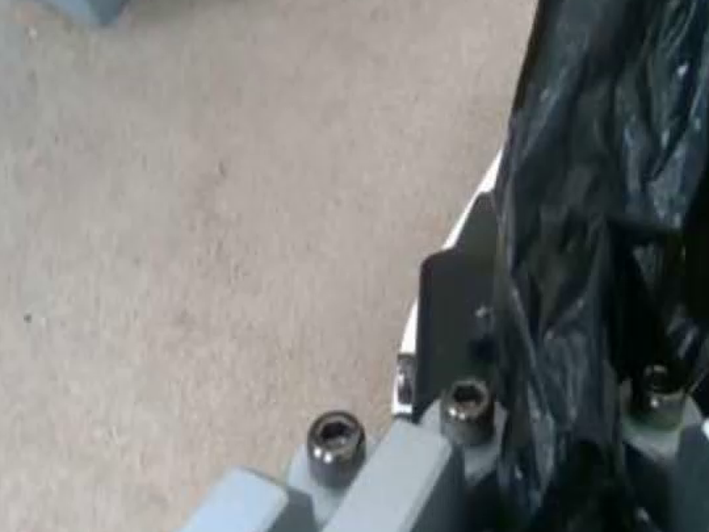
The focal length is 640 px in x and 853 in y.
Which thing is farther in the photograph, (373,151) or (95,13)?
(95,13)

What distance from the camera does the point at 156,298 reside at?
48.7cm

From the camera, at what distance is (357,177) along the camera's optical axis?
1.625 ft

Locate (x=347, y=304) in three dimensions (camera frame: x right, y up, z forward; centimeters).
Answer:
(-0.4, -2.0, 46.1)

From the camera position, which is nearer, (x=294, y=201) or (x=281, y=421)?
(x=281, y=421)

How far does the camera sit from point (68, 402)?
470mm

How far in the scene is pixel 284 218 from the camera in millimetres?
494

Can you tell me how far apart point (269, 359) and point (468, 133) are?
19.5cm

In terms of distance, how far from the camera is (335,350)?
44.9 cm

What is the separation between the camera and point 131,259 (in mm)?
502

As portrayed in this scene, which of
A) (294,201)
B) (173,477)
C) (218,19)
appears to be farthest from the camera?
(218,19)

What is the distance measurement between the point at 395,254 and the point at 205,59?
22.0cm

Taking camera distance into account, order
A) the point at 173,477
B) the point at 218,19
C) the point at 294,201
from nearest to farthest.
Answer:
the point at 173,477 < the point at 294,201 < the point at 218,19

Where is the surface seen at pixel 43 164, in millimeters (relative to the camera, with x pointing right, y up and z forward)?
(-247, 61, 548)

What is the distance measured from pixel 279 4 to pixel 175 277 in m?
0.205

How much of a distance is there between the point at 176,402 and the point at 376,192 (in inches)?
7.04

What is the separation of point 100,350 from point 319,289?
158 mm

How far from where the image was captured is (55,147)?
1.814 ft

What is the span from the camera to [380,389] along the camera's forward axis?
432mm

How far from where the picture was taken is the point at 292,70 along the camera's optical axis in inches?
21.30

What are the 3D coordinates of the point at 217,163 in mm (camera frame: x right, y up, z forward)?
(-106, 60, 521)

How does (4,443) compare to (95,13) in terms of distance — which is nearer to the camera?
(4,443)

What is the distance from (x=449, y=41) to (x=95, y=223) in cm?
29.9
